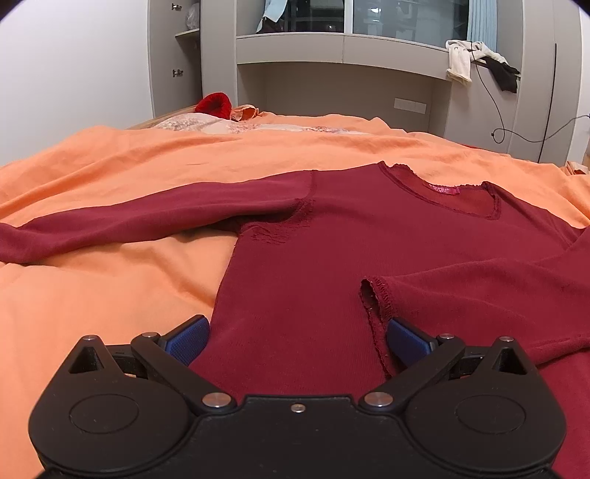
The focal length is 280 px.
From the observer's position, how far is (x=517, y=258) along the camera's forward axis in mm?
217

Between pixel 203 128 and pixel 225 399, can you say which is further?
pixel 203 128

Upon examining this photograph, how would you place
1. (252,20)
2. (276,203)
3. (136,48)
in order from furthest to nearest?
(252,20) → (136,48) → (276,203)

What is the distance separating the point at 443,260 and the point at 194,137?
0.46 meters

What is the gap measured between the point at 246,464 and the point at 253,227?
21.4 cm

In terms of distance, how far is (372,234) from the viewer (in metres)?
0.24

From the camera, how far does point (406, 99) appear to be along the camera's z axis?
5.963 feet

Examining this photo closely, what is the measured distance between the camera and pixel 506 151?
1.35 m

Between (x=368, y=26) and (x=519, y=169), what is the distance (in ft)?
7.14

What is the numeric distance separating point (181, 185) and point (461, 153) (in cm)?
54.2

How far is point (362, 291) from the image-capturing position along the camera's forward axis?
184 millimetres

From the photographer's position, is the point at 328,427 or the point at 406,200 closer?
the point at 328,427

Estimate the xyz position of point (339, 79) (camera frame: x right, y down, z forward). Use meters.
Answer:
(0.302, -1.389, 1.840)

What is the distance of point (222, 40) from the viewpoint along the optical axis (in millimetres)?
1367

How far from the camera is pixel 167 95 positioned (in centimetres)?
161.1

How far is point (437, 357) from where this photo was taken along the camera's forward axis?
0.08m

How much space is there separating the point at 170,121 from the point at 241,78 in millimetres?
1114

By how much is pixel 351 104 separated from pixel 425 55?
835 mm

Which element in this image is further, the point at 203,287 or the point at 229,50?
the point at 229,50

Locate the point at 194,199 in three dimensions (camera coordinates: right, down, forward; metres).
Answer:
(-0.112, -0.058, 0.270)

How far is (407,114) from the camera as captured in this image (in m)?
1.89

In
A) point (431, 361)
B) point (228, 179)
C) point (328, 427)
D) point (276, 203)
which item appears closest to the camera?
point (328, 427)

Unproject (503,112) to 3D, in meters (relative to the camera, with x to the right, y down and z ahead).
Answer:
(1.278, -0.906, 1.220)
